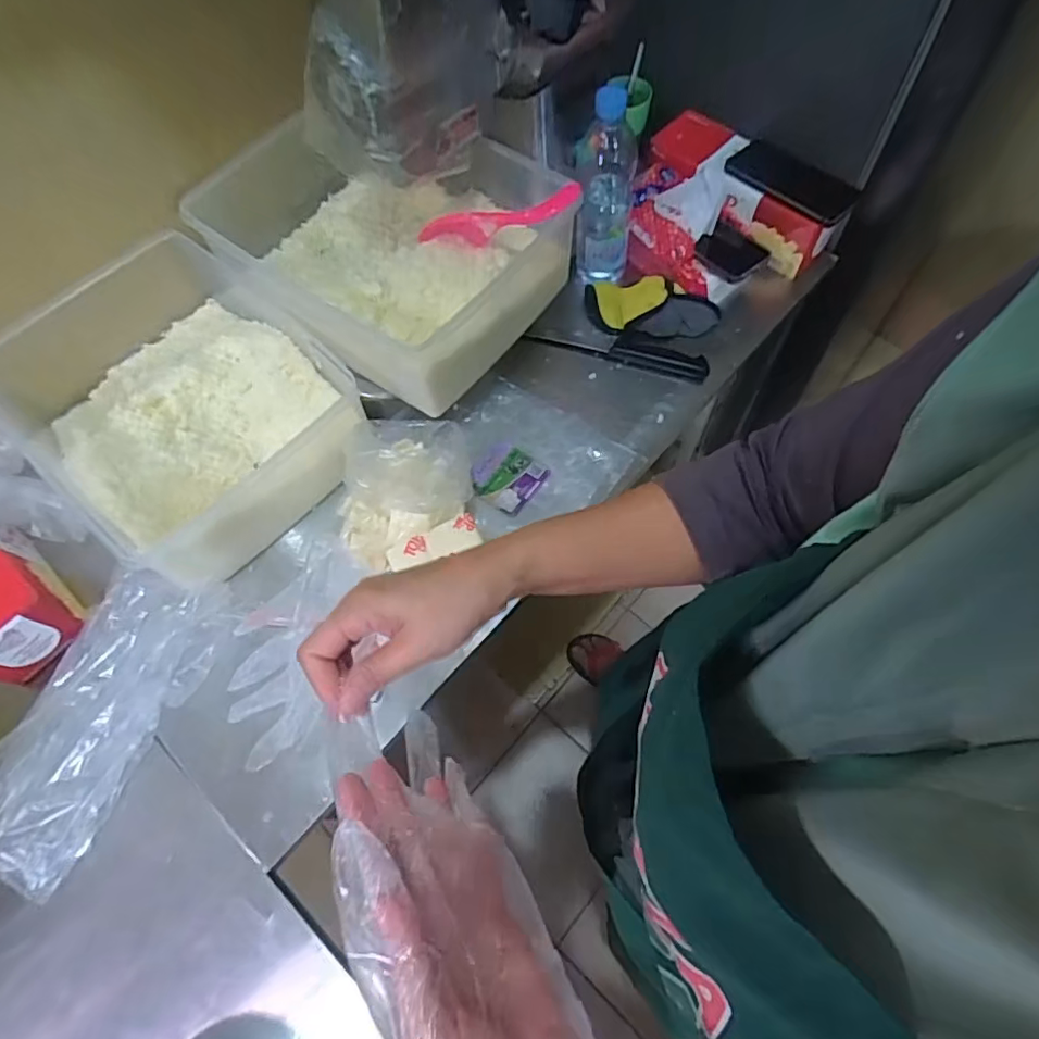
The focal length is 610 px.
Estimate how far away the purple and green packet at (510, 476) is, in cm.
71.0
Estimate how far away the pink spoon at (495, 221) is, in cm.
67.1
